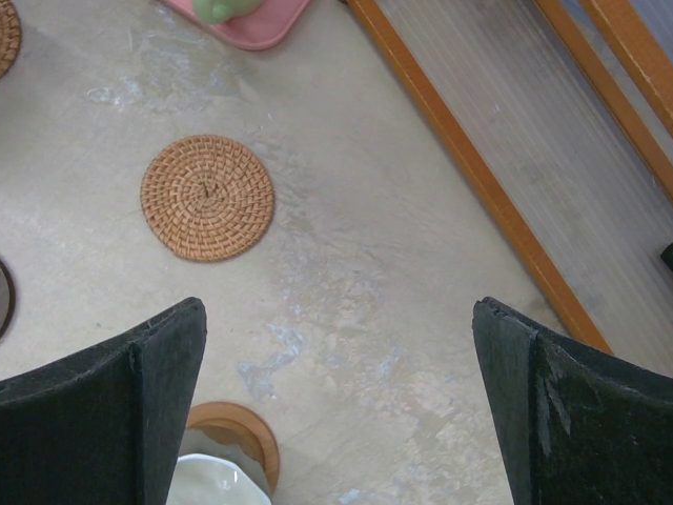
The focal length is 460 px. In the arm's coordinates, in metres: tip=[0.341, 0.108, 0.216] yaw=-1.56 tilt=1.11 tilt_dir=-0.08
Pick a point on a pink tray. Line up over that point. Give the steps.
Pink tray: pixel (256, 31)
Going straight down, the gripper lands at: (291, 335)
Gap right in the image ≈ -0.037 m
Gap up in the image ≈ 0.246 m
Image right, in the arm's axes = (cos(yaw), sin(yaw)) = (cos(-1.56), sin(-1.56)) = (0.011, -1.000)
Image up, in the arm's axes = (-sin(yaw), cos(yaw)) = (1.000, 0.011)
Move = gap right · image right + gap up · image up = -0.037 · (0.011, -1.000) + 0.246 · (1.000, 0.011) = (0.246, 0.040) m
Goal = tip + move = (0.341, 0.108) + (0.246, 0.040) = (0.587, 0.148) m
Distance to move = √(0.246² + 0.040²) = 0.249 m
Lined up to begin with (within 0.02 m)? 0.249 ≥ 0.02, so no
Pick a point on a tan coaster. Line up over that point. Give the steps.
Tan coaster: pixel (206, 188)
Going straight down, the gripper lands at: (291, 335)
Gap right in the image ≈ -0.068 m
Gap up in the image ≈ 0.109 m
Image right, in the arm's axes = (cos(yaw), sin(yaw)) = (cos(-1.56), sin(-1.56)) = (0.011, -1.000)
Image up, in the arm's axes = (-sin(yaw), cos(yaw)) = (1.000, 0.011)
Move = gap right · image right + gap up · image up = -0.068 · (0.011, -1.000) + 0.109 · (1.000, 0.011) = (0.108, 0.069) m
Goal = tip + move = (0.341, 0.108) + (0.108, 0.069) = (0.449, 0.177) m
Distance to move = √(0.108² + 0.069²) = 0.128 m
Lined up to begin with (within 0.02 m)? 0.128 ≥ 0.02, so no
